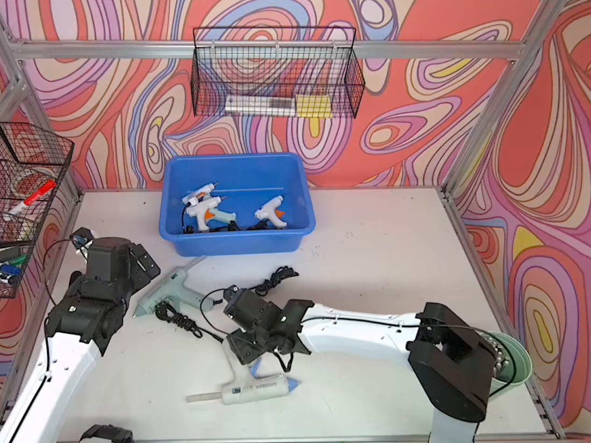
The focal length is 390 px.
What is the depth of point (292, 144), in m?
1.15
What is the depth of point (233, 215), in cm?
112.5
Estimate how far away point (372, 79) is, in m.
0.99
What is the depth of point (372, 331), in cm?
52.9
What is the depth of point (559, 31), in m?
0.84
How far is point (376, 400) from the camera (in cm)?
83.9
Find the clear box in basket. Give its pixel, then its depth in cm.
(234, 106), 83.8 cm
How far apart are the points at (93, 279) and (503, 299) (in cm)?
101.3
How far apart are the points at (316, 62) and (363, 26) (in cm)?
12.8
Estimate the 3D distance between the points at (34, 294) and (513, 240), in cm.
123.8
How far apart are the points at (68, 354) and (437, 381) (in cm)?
44.0
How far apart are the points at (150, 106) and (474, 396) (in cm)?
94.4
